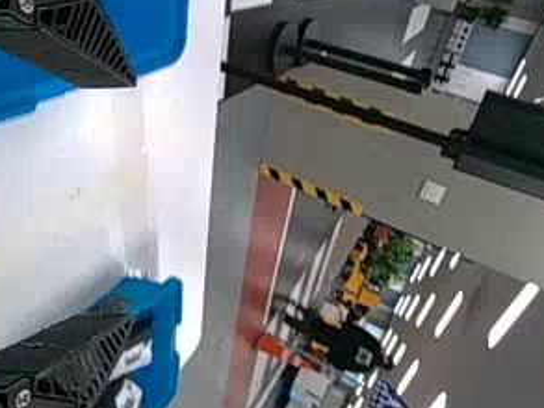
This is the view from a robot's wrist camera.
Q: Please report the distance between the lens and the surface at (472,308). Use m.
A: 5.94
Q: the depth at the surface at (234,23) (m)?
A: 1.93
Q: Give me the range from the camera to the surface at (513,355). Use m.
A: 4.09
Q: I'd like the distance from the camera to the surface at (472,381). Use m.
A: 4.85
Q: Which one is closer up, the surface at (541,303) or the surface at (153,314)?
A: surface at (153,314)
